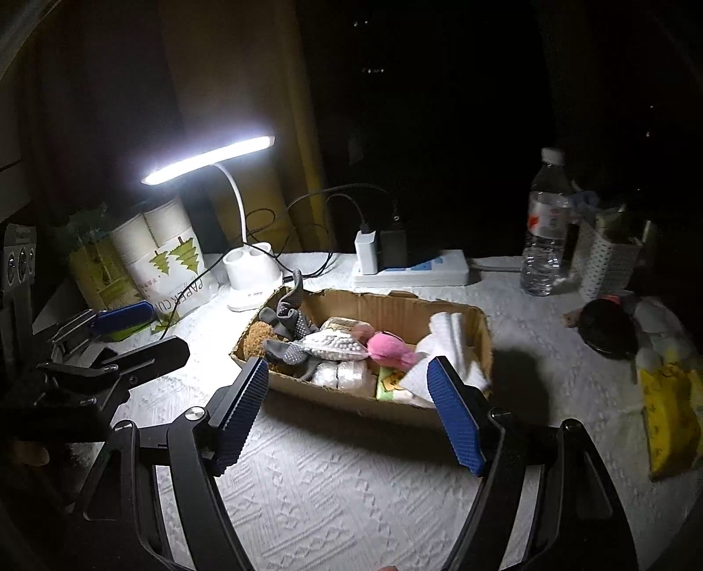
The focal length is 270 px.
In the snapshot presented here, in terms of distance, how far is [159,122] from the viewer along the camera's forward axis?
1.331 feet

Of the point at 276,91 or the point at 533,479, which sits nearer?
the point at 533,479

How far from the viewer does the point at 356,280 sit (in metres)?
0.443

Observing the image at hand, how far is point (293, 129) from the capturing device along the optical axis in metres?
0.489

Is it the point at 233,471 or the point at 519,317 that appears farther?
the point at 519,317

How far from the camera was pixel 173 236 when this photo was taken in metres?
0.379

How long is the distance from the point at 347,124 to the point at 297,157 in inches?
5.42

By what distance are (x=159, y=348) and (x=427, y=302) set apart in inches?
10.26

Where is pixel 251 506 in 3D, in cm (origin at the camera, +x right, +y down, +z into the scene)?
(-9.6, 21.8, 18.9)

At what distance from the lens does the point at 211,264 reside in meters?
0.567

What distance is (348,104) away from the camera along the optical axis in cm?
49.6

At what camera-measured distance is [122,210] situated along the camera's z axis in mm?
336

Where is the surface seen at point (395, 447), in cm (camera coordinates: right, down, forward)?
(4.6, 16.0, 23.3)

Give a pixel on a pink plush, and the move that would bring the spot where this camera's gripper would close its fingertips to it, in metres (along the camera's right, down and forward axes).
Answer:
(389, 348), offset (0.040, 0.025, 0.135)

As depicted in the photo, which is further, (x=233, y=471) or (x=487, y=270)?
(x=487, y=270)

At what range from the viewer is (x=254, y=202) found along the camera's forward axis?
0.559 metres

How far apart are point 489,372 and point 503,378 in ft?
0.287

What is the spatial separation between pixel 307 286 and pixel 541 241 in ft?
1.279
